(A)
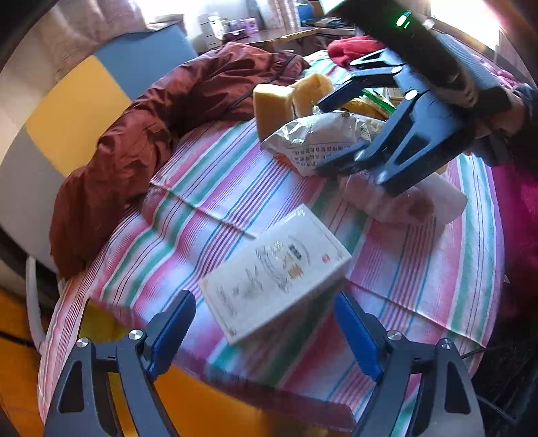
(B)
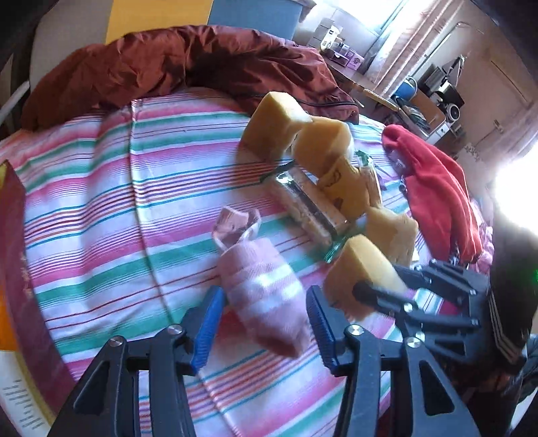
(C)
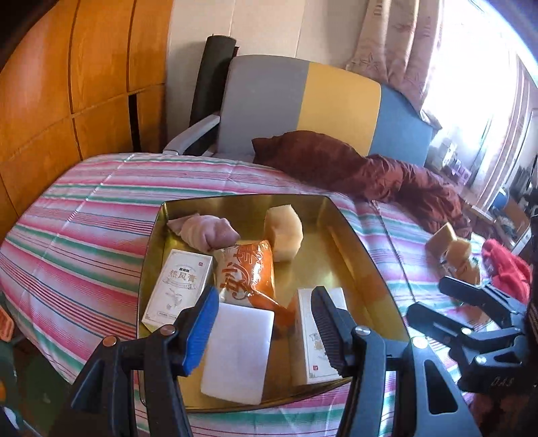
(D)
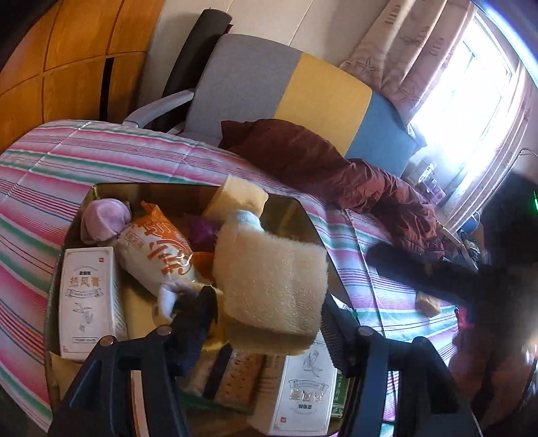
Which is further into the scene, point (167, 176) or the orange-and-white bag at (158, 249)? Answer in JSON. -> {"value": "point (167, 176)"}
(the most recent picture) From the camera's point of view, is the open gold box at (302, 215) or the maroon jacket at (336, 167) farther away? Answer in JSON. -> {"value": "maroon jacket"}
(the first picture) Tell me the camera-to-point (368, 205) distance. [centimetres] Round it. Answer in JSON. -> {"value_cm": 17}
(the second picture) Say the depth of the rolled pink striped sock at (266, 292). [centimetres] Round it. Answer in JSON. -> {"value_cm": 12}
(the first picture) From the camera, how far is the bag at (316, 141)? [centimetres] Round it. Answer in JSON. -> {"value_cm": 18}
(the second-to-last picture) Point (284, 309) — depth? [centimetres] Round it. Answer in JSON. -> {"value_cm": 20}
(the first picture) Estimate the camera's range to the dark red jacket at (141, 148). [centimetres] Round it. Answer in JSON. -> {"value_cm": 24}
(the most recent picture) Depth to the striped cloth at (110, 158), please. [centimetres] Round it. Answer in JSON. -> {"value_cm": 28}
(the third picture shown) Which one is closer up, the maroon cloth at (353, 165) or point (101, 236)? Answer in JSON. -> {"value": "point (101, 236)"}
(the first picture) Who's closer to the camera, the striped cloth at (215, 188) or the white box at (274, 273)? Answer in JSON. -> {"value": "white box"}
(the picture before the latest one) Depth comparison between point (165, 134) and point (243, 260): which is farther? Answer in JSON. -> {"value": "point (165, 134)"}
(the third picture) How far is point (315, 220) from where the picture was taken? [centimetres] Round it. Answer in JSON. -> {"value_cm": 37}
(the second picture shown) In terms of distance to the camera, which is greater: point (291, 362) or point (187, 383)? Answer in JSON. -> {"value": "point (291, 362)"}
